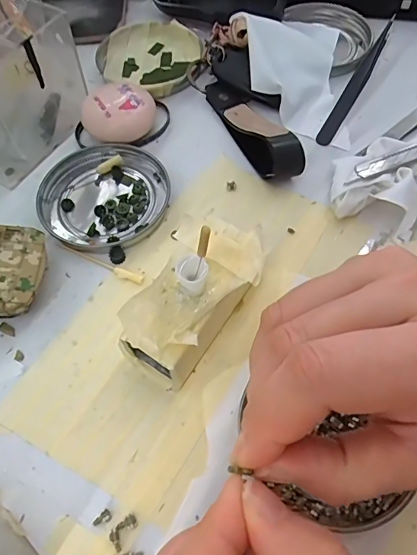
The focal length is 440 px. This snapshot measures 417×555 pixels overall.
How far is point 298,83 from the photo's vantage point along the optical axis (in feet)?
1.005

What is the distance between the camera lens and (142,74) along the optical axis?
0.334 metres

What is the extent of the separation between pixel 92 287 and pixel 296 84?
0.198 metres

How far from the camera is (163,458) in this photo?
0.201m

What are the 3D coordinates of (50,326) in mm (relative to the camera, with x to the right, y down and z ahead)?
(-85, 26, 237)

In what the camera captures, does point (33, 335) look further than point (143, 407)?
Yes

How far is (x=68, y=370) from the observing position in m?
0.223

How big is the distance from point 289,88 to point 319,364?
238 mm

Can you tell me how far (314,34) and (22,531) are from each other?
0.359m

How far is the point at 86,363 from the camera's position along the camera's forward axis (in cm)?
22.5

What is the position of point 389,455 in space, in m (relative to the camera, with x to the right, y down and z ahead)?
(0.056, 0.055, 0.137)

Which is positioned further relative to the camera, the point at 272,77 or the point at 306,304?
the point at 272,77

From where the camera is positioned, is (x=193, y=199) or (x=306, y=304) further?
(x=193, y=199)

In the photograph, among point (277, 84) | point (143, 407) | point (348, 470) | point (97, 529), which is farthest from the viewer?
point (277, 84)

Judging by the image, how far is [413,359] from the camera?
0.114 meters

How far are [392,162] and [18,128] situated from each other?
9.05 inches

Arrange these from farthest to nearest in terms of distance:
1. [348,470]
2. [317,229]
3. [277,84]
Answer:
[277,84]
[317,229]
[348,470]

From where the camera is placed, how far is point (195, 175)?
285 mm

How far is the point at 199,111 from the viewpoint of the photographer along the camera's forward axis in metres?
0.311

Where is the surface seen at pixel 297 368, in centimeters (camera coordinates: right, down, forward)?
(2.5, 2.5, 12.1)

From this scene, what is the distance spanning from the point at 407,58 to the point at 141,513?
0.355m

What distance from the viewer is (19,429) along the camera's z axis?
8.25 inches

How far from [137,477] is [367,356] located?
5.11 inches
